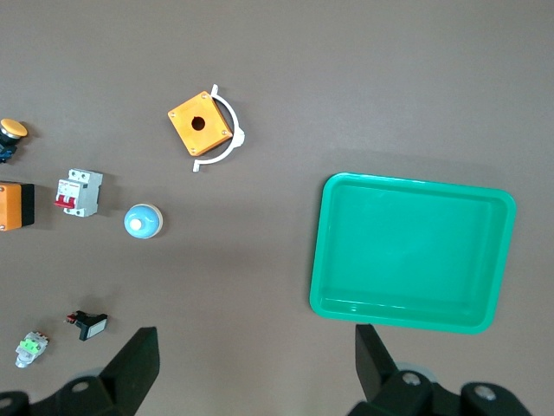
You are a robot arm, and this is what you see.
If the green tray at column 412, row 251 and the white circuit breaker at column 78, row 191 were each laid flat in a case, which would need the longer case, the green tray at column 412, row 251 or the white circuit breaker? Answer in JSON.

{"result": "the green tray"}

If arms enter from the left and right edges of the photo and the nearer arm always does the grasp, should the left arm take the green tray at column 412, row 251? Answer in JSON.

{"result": "no"}

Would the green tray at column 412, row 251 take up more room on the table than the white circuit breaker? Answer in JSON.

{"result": "yes"}

